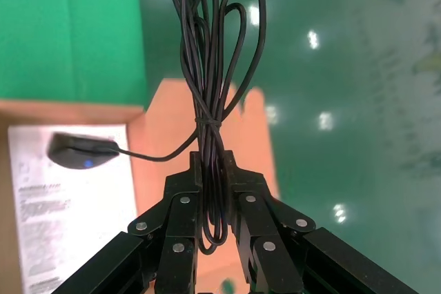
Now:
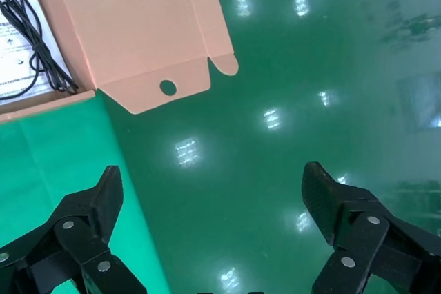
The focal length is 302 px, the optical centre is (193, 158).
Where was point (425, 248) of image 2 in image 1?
on the gripper
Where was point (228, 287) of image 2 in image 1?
out of view
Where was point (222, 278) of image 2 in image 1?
out of view
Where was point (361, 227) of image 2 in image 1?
on the gripper
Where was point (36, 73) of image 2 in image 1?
hidden
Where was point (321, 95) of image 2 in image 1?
hidden
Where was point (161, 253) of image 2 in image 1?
out of view
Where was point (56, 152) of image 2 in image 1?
out of view
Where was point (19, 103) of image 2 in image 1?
hidden
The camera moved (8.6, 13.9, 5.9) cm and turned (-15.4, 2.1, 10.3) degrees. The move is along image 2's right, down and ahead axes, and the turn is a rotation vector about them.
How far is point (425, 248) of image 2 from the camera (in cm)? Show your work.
In image 1: it moves with the camera, so can't triangulate
Estimated depth ~ 9.1 cm
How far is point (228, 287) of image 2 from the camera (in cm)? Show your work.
In image 1: out of view, so can't triangulate
Estimated depth ~ 49.0 cm
